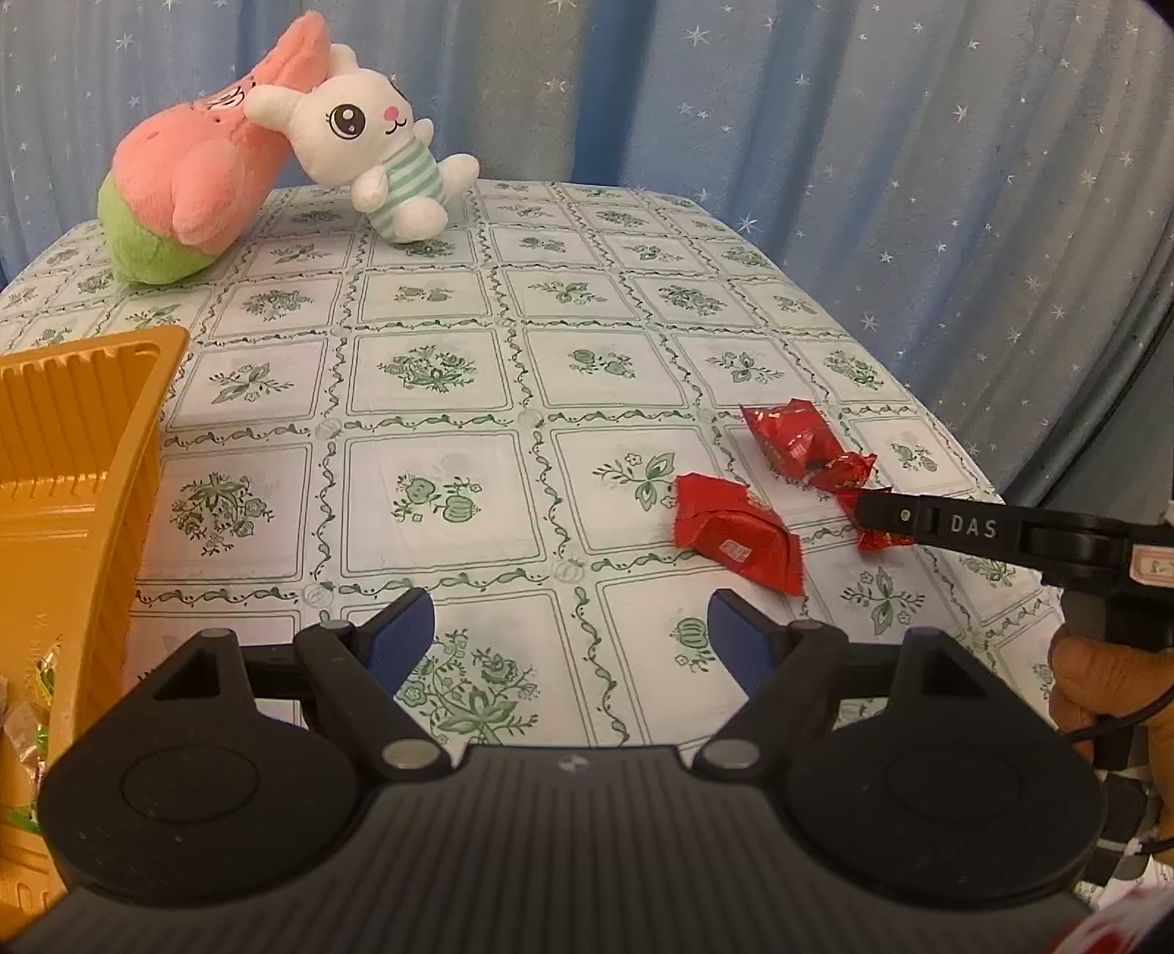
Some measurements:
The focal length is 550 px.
To help someone find the red packet at (x=734, y=531), should I tell them to look left of the pink plush at (x=184, y=183) in the image? -> no
If we want the white rabbit plush at (x=367, y=139) and the red packet at (x=734, y=531) less likely to touch, which way should the white rabbit plush at (x=367, y=139) be nudged sideways in the picture, left or right? -> left
Suppose a tracker confused the two and placed the white rabbit plush at (x=367, y=139) at the pink plush at (x=184, y=183)'s location. In the image, is its error toward the left or right? -> left
Calling sorted(objects, key=lambda o: o.y) on pixel coordinates with y pointing down, which is last, the white rabbit plush at (x=367, y=139) or the red packet at (x=734, y=531)? -> the red packet
